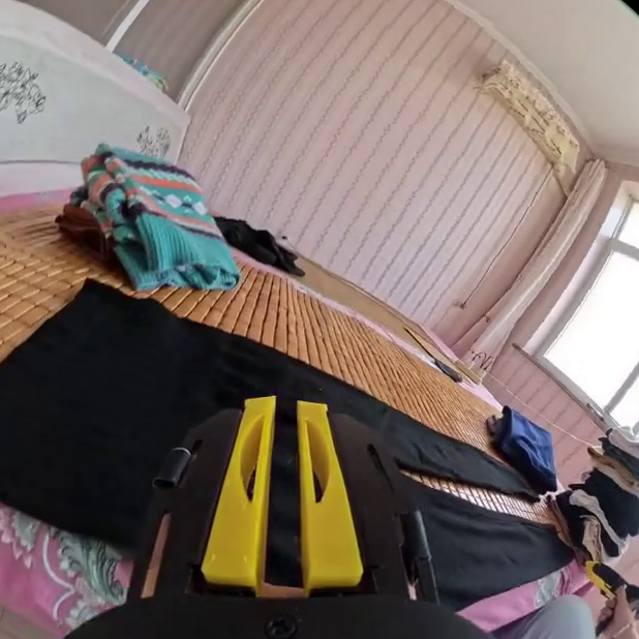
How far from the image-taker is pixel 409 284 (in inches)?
102.47

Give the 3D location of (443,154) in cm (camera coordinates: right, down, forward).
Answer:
(102.9, -142.9, 221.1)

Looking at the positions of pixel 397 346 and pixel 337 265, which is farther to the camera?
pixel 337 265

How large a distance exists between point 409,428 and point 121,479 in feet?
1.695

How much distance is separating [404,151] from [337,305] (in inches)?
67.36

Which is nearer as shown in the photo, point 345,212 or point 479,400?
point 479,400

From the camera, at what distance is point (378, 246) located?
8.051 ft

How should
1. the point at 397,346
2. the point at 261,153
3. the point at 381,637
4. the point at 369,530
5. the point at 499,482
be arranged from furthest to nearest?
the point at 261,153
the point at 397,346
the point at 499,482
the point at 369,530
the point at 381,637

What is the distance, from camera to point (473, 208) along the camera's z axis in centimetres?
239.9

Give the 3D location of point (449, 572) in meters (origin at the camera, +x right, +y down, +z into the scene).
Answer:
(0.177, 0.299, 0.251)

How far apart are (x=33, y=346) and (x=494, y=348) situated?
304.9cm

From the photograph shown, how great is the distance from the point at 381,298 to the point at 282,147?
4.866ft

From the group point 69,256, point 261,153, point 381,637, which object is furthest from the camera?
point 261,153

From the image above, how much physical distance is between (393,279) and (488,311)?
1.095 meters

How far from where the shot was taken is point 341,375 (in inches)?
24.43

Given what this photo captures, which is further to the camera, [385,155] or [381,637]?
[385,155]

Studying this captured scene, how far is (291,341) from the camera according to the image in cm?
61.9

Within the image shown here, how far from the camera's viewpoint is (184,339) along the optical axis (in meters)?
0.371

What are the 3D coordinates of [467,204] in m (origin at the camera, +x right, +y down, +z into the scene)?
(1.295, -1.073, 2.379)

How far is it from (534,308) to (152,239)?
3.059 meters

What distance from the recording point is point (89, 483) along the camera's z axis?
0.480ft

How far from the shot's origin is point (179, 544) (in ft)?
0.164

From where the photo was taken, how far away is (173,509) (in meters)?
0.059
